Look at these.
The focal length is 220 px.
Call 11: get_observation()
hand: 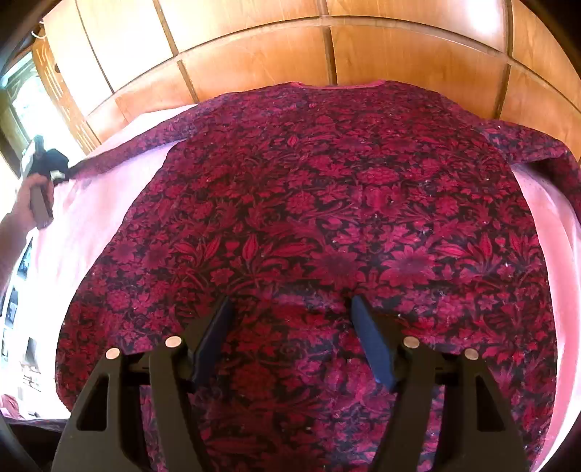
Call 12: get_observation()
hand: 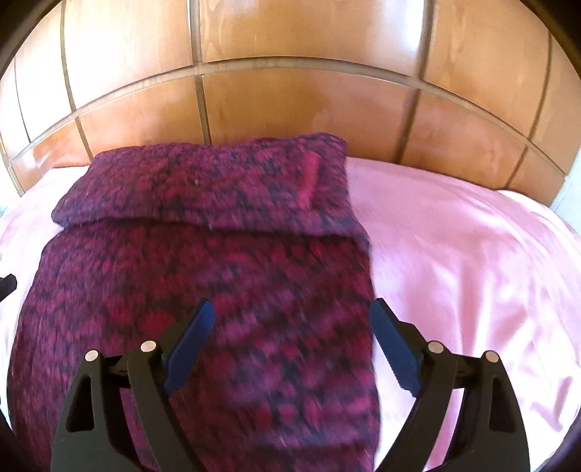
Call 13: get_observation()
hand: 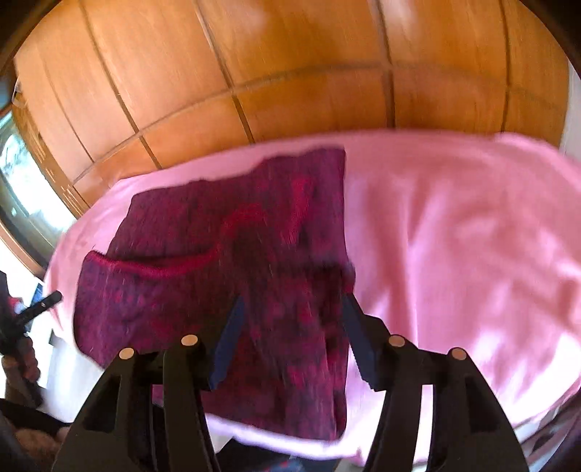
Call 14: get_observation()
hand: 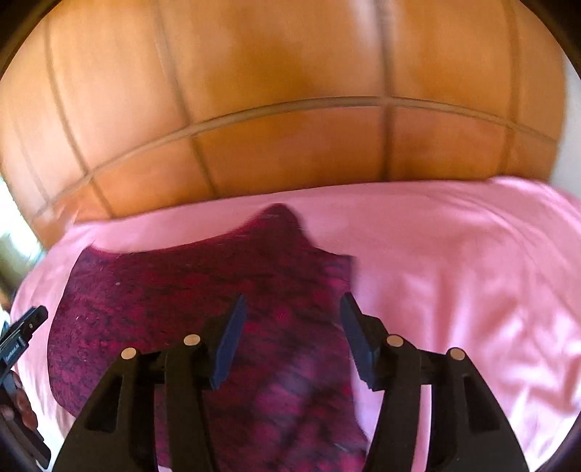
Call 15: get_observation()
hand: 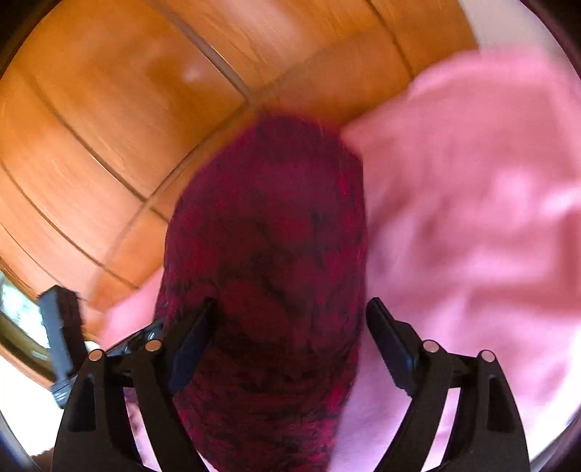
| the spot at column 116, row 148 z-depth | 16.2 inches |
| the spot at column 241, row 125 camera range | 18.2 inches |
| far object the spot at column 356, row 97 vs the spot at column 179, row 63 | The spot at column 356, row 97 |
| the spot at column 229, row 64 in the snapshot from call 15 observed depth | 14.3 inches |
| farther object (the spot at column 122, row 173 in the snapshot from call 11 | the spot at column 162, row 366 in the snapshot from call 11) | The spot at column 122, row 173 in the snapshot from call 11 |
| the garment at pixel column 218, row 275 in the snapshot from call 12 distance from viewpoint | 6.3 inches |
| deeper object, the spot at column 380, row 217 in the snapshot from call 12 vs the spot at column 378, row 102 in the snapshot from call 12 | The spot at column 378, row 102 in the snapshot from call 12 |
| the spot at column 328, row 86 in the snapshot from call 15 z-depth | 16.8 inches |
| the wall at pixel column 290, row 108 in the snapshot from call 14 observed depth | 14.7 inches |
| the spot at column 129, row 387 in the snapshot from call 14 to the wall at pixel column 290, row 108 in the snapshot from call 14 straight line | 17.5 inches |
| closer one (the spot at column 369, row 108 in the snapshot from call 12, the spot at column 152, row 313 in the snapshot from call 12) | The spot at column 152, row 313 in the snapshot from call 12 |
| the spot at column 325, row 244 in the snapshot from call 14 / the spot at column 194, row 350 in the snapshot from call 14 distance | 9.8 inches |
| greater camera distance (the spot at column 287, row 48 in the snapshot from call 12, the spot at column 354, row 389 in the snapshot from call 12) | The spot at column 287, row 48 in the snapshot from call 12 |
